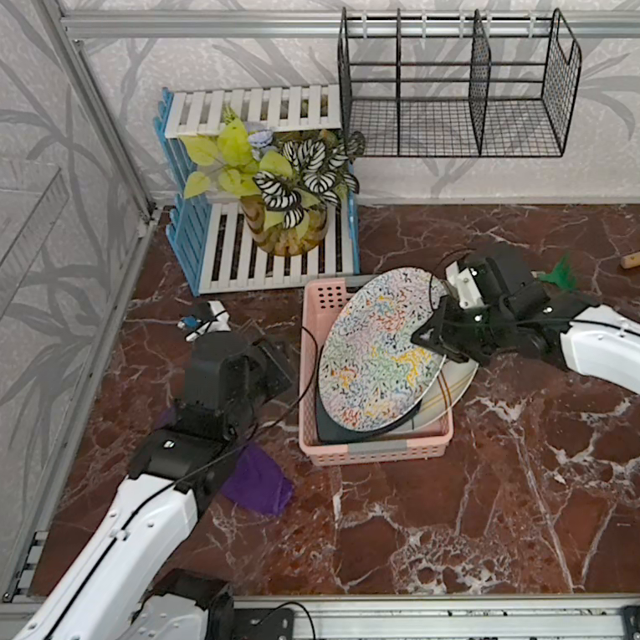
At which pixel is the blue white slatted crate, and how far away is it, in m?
(211, 249), 1.138 m
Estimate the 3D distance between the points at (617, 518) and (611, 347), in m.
0.385
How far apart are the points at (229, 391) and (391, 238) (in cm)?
59.9
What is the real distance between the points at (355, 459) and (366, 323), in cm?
20.2
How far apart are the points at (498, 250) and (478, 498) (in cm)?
37.7
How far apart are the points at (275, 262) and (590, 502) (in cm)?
64.8
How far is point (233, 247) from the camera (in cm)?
114.1
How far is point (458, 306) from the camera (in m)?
0.803
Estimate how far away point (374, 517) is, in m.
0.849
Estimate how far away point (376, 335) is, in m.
0.930
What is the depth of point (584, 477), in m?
0.886
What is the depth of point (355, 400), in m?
0.890
